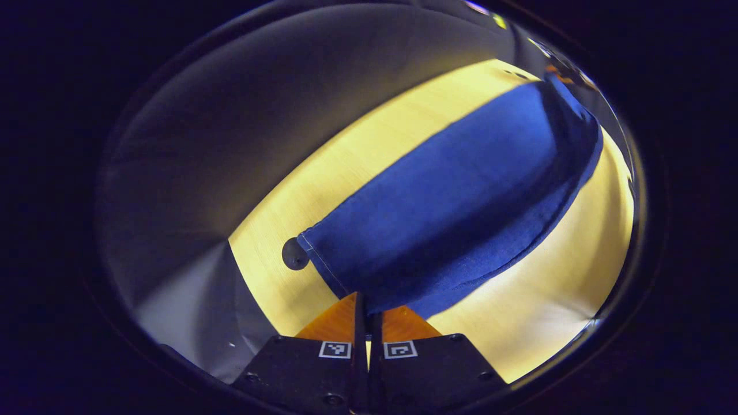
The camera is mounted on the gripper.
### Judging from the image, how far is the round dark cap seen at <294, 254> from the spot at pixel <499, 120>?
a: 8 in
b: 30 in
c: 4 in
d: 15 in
d

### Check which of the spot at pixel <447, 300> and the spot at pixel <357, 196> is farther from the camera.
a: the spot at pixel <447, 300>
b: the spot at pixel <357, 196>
b

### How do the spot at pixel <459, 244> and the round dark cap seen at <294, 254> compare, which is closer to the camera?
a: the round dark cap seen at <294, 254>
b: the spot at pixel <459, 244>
b

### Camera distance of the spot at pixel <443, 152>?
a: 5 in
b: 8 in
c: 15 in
b

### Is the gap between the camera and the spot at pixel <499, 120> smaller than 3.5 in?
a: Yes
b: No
b

